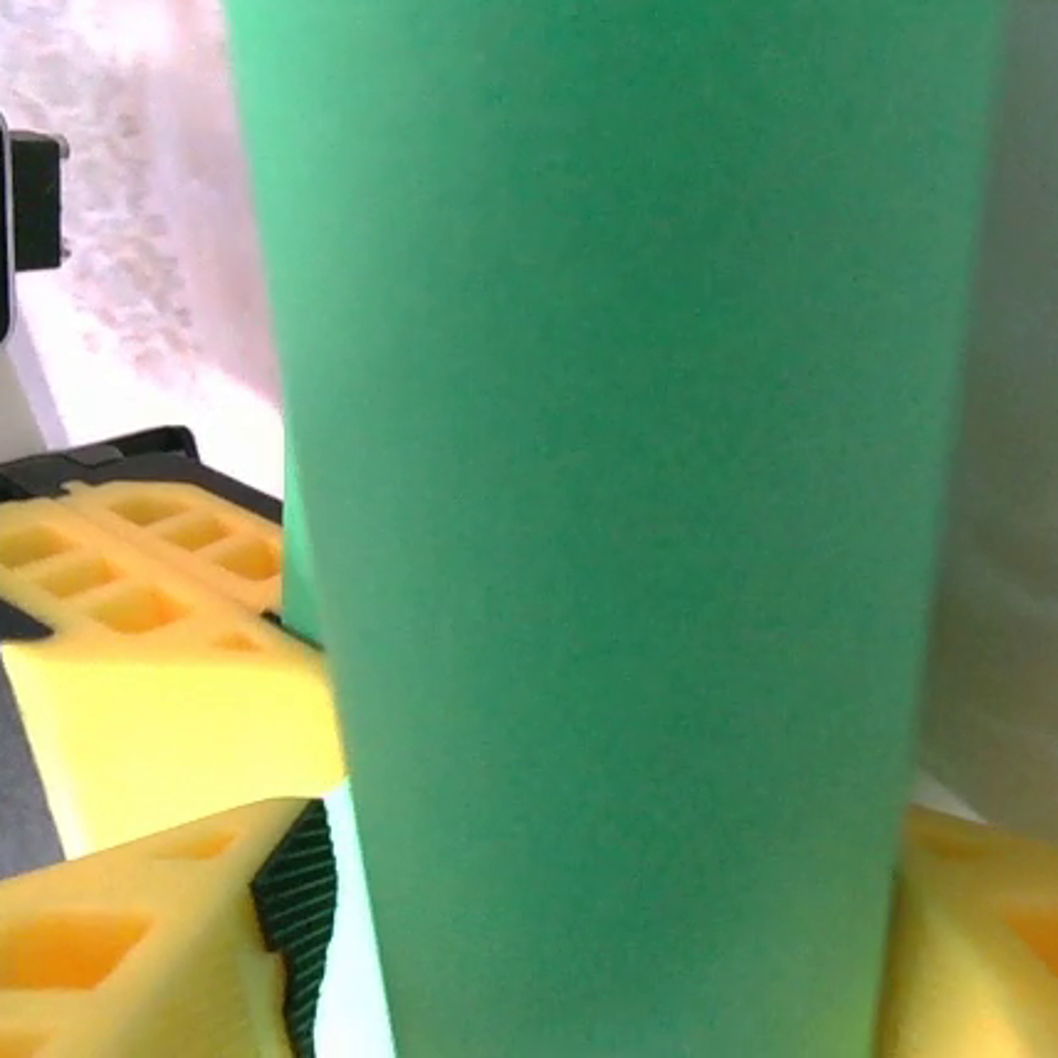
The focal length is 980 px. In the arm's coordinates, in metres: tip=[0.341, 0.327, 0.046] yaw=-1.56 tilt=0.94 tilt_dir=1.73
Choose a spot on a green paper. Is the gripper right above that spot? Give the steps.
Green paper: at (616, 149)
Spot straight below the gripper: (813, 690)
Offset right in the picture ≈ 0.011 m (measured in the arm's xy plane; from this camera angle, the point appears left of the landing spot)
Offset up in the picture ≈ 0.069 m
Picture right, in the arm's axes = (cos(yaw), sin(yaw)) = (cos(-1.56), sin(-1.56)) = (0.011, -1.000)
Picture up, in the arm's axes = (-sin(yaw), cos(yaw)) = (1.000, 0.011)
Move = offset right × picture right + offset up × picture up = 0.011 × (0.011, -1.000) + 0.069 × (1.000, 0.011) = (0.069, -0.010) m
New position = tip + move = (0.341, 0.327) + (0.069, -0.010) = (0.410, 0.317) m
Distance to move = √(0.069² + (-0.010)²) = 0.070 m
Lined up (within 0.02 m)? 0.070 ≥ 0.02, so no
